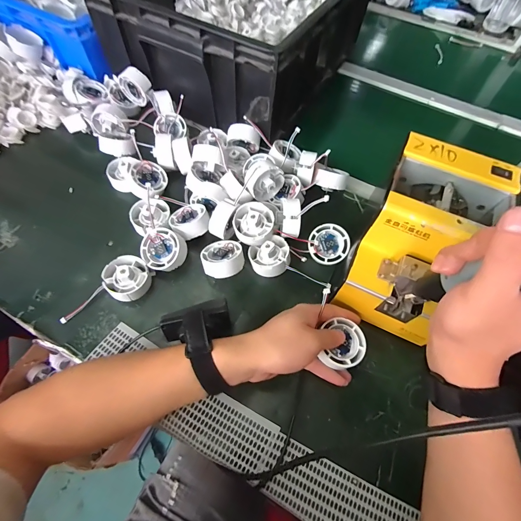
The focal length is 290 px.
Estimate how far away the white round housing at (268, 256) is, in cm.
39.2
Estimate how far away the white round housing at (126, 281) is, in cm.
37.4
